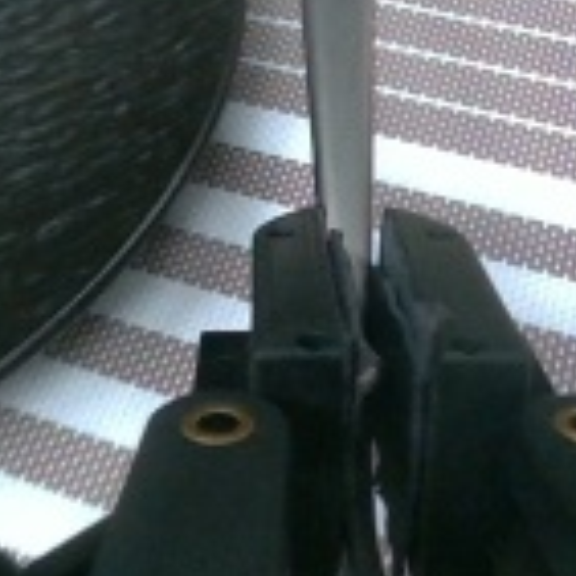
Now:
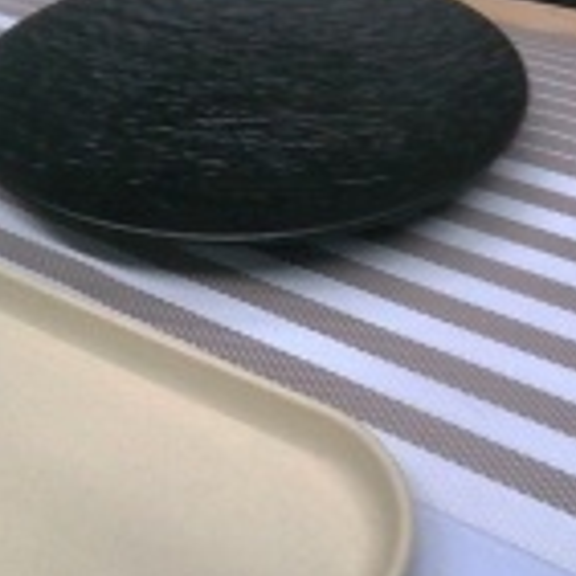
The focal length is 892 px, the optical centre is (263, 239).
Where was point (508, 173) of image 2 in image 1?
[242, 136]
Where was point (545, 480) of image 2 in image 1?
out of view
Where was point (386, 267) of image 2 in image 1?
[43, 403]
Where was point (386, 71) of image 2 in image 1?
out of view
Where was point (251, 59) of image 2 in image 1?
out of view
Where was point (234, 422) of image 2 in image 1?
out of view
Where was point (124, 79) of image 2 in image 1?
out of view
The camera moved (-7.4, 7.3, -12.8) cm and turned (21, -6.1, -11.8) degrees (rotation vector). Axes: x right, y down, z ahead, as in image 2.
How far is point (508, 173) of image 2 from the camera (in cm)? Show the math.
In image 1: (242, 136)
Lens distortion: small
With the camera's turn undone = (242, 136) rotated by (-21, 6.1, 11.8) degrees = (326, 474)
Disparity in y = 474 - 173 = 301 px
Pixels from centre = 474 - 239 = 235 px
Depth = (focal length × move down - pixels from centre × move ahead) / disparity = (892 × 7.3 - 235 × (-12.8)) / 301 = (6511.6 - (-3008)) / 301 = 9519.6 / 301 = 31.6 cm
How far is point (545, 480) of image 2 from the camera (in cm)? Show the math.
In image 1: out of view, so can't triangulate
Estimated depth ≈ 21.4 cm
